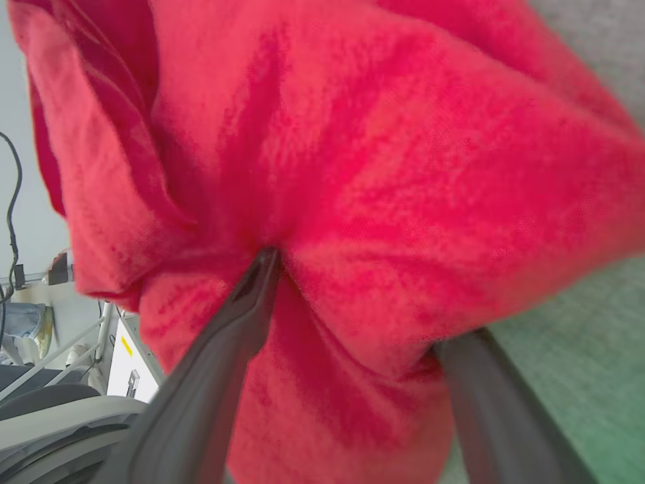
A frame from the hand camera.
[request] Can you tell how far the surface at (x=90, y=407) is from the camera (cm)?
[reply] Roughly 26.3 cm.
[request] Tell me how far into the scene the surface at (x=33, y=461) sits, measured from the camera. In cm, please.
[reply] Maybe 22.5 cm.
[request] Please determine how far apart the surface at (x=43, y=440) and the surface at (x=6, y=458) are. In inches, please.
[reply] I'd say 0.9 in.
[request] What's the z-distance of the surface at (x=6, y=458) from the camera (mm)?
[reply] About 218 mm from the camera.
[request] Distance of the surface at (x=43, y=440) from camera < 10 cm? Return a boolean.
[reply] false
